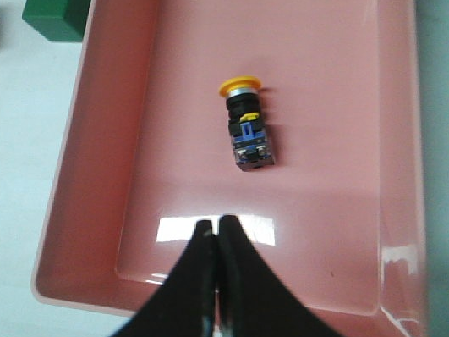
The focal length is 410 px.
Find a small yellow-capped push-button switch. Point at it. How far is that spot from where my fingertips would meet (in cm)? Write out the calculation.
Where the fingertips would meet: at (223, 249), depth ≈ 11.7 cm
Small yellow-capped push-button switch: at (246, 127), depth ≈ 31.7 cm
Forward = object depth − fingertip depth = 31.7 − 11.7 = 20.0 cm
Right of the fingertips ≈ 1.9 cm
Down from the fingertips ≈ -3.9 cm
Total distance = √(forward² + right² + down²) = √(20.0² + 1.9² + (-3.9)²) = 20.5 cm
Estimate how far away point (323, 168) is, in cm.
32.7
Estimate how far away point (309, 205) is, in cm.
32.2
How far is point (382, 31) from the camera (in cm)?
32.7
